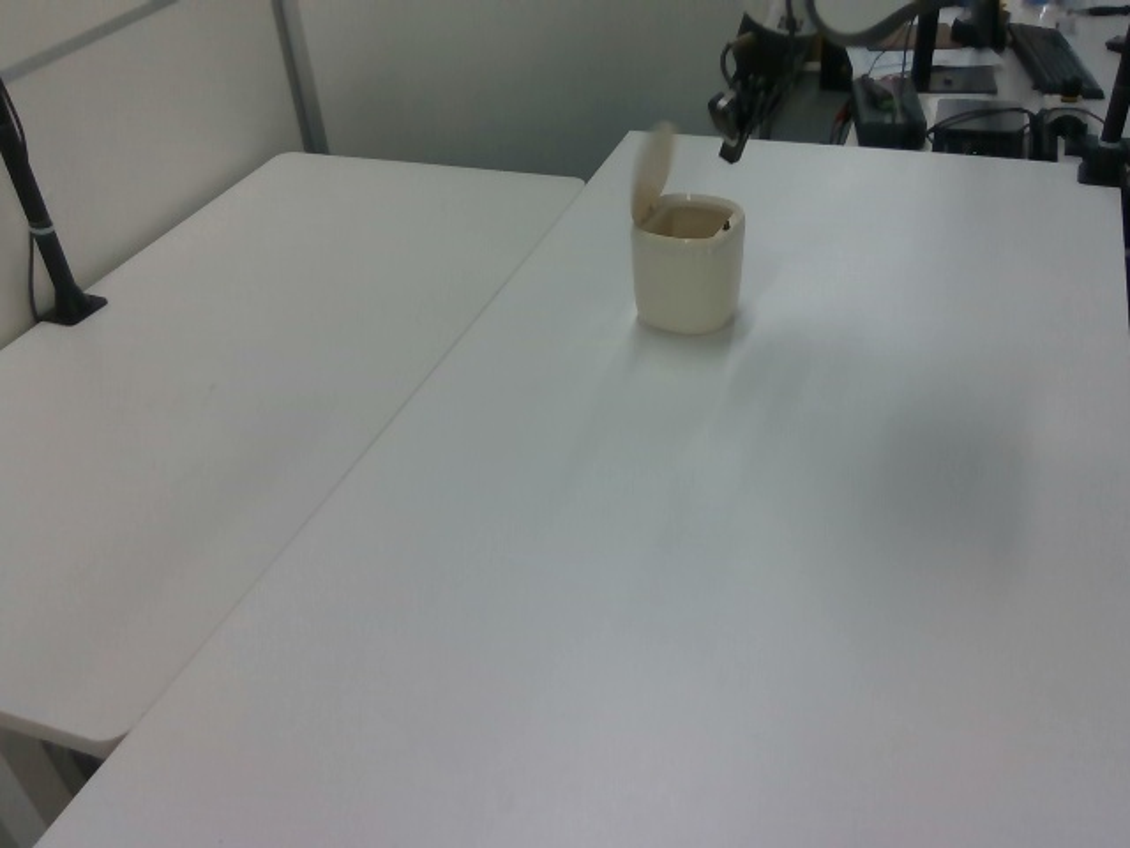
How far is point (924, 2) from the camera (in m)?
0.92
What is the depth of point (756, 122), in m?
1.22
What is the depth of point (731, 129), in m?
1.19
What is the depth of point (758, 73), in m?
1.13
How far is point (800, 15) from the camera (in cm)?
107.3
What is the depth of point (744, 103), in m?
1.17
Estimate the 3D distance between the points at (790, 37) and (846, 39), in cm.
15.1
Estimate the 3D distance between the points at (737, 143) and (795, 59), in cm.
12.8
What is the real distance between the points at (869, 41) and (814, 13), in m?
0.06
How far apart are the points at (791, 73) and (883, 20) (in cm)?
20.1
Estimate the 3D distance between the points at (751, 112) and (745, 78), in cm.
4.8
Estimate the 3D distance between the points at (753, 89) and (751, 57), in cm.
4.1
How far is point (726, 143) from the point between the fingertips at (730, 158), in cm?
2.8
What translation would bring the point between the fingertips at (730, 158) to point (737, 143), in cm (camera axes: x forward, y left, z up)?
-2.8, -0.4, 0.9
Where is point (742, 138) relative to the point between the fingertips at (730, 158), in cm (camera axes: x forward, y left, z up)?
-3.8, -0.8, 1.3
